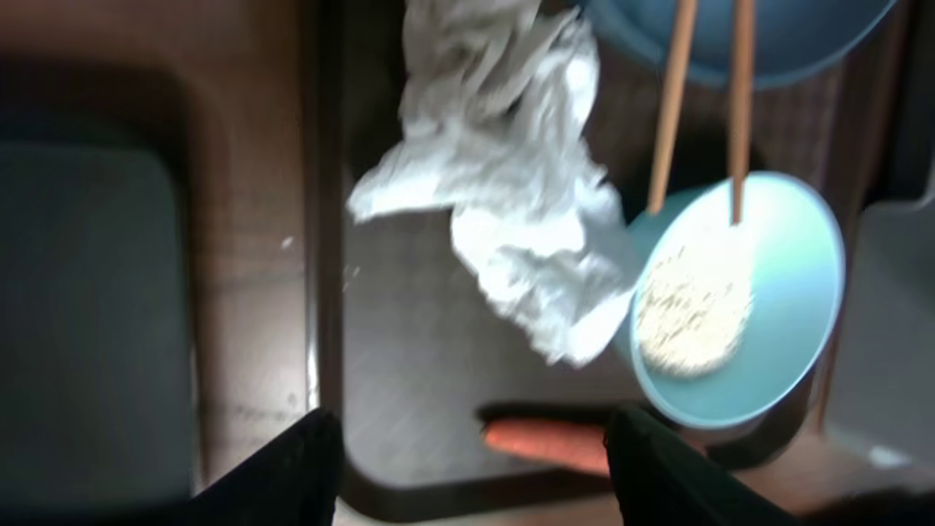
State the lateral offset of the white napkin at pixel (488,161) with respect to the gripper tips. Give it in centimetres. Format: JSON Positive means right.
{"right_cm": 0.7}
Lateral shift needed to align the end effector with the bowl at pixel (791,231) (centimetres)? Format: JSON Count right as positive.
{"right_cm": 15.8}
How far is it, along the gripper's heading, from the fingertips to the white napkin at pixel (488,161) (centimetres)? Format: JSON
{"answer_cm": 10.5}
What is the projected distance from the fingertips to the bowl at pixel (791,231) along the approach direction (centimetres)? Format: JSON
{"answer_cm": 14.5}
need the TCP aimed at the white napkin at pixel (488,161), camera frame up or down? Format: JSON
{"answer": "up"}
